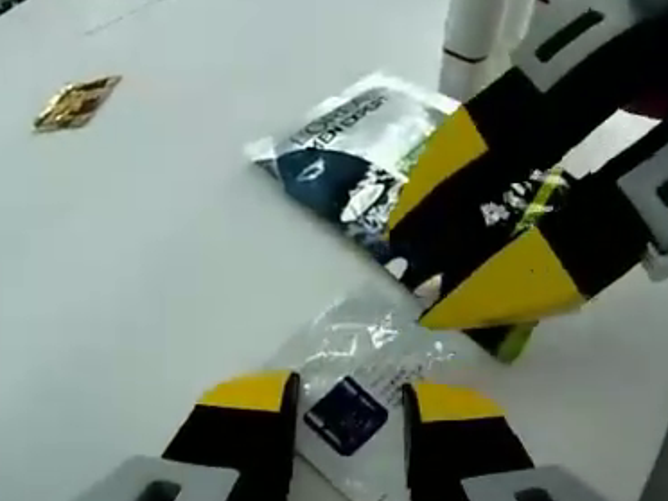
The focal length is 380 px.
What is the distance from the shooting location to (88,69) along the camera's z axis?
0.860 ft

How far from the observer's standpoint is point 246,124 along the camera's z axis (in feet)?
0.675

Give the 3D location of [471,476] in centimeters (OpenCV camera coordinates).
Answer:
(2.6, 4.4, 6.0)

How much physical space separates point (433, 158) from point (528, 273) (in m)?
0.049

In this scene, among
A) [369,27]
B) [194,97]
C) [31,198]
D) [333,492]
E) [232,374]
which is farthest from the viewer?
[369,27]

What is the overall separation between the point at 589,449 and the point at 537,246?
9.8 cm

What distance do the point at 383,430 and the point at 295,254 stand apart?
7.9 centimetres

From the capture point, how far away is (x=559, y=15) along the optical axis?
0.290 ft

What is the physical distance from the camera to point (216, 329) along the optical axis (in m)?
0.141

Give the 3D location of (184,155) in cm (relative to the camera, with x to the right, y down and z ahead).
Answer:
(-8.3, -5.1, 19.4)

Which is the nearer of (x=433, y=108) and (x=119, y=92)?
(x=433, y=108)

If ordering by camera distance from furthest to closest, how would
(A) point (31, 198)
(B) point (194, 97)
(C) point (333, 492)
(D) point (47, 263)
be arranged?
(B) point (194, 97) → (A) point (31, 198) → (D) point (47, 263) → (C) point (333, 492)

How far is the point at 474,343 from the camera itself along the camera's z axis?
0.137 m

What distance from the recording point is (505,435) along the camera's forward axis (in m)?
0.075

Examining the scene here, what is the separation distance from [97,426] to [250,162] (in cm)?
14.4

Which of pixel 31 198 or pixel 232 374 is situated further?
pixel 31 198

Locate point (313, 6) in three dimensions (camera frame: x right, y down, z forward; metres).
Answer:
(-0.021, -0.229, 0.306)

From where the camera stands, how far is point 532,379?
5.00 inches

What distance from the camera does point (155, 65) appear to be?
253mm

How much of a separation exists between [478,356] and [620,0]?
0.133 meters

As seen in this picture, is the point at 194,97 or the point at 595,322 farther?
the point at 194,97

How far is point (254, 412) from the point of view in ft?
0.281

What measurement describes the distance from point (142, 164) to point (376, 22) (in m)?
0.227
